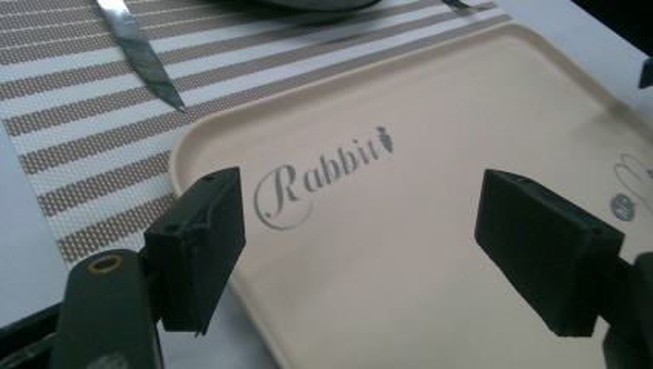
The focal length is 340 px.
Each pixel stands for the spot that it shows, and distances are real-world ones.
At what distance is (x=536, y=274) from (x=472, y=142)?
17.2 centimetres

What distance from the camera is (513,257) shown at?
0.086 m

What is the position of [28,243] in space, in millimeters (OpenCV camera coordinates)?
(-115, 23, 128)

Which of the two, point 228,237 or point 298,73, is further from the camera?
point 298,73

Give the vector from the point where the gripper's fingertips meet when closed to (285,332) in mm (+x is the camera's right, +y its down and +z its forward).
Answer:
(-26, 58, 24)

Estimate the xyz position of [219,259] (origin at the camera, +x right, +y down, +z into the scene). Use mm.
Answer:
(-26, 18, 80)

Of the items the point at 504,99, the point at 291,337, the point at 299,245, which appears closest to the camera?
the point at 291,337

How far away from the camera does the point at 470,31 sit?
1.077ft

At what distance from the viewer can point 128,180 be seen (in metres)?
0.153

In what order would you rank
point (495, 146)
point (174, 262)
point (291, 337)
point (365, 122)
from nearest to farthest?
1. point (174, 262)
2. point (291, 337)
3. point (365, 122)
4. point (495, 146)

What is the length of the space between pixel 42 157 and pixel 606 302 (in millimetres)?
202

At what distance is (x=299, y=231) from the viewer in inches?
6.36

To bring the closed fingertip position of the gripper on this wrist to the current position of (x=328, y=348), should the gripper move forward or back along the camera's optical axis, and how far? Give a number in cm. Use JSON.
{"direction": "forward", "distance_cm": 2.5}

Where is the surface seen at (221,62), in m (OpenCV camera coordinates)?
(-0.066, -0.077, 0.209)

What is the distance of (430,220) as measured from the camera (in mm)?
188

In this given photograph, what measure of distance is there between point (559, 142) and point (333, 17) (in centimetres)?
20.9

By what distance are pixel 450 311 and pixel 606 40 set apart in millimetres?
449

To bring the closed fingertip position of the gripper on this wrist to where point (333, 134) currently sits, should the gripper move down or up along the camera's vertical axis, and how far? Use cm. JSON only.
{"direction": "up", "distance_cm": 3.2}

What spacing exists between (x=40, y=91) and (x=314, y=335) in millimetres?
176

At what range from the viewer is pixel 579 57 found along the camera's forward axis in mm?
368

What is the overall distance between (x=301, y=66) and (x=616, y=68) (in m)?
0.384

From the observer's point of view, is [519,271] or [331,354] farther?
[331,354]

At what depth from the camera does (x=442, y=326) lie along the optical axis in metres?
0.156

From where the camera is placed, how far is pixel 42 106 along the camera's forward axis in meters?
0.159

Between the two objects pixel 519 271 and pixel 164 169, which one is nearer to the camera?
pixel 519 271

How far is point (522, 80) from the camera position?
0.301 metres

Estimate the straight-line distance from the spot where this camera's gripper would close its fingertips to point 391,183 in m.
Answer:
0.086
